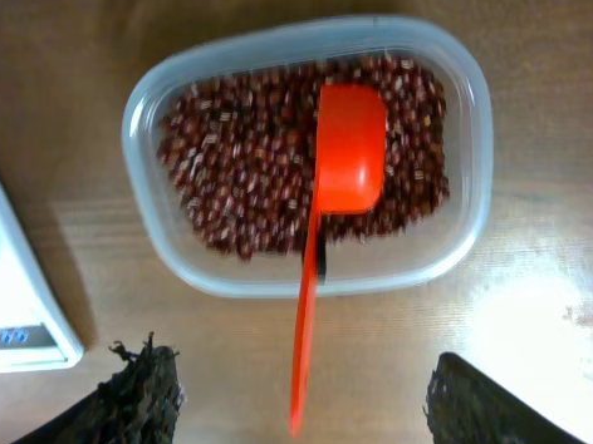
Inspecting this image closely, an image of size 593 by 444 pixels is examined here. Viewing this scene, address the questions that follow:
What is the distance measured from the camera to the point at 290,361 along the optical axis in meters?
0.315

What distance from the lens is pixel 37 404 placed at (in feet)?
1.243

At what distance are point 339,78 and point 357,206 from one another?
6.3cm

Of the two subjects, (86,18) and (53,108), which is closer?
(86,18)

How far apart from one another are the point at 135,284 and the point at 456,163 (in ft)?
0.795

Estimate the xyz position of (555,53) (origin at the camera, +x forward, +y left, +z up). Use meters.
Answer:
(0.210, -0.138, 0.090)

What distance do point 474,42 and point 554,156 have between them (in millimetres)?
81

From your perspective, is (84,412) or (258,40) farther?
(258,40)

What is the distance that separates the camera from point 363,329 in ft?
0.964

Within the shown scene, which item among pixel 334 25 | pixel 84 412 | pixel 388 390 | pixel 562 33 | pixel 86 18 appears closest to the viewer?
pixel 84 412

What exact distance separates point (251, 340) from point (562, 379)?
0.746 ft

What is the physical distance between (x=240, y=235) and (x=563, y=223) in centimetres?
19.5

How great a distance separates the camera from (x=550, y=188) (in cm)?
23.6

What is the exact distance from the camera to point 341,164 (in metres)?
0.170

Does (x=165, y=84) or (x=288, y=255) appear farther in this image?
(x=288, y=255)

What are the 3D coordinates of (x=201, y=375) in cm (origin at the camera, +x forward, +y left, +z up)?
(33.4, 7.7, -12.5)

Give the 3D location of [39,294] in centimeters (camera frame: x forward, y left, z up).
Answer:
(30.4, 18.9, -5.3)

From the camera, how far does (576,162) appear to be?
22.9 cm

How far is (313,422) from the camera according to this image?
33.5cm

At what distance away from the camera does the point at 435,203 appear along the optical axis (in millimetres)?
205

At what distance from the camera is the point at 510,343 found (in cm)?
28.0

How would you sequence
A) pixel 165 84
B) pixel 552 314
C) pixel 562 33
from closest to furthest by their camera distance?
pixel 165 84
pixel 562 33
pixel 552 314

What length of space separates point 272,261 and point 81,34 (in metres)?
0.181
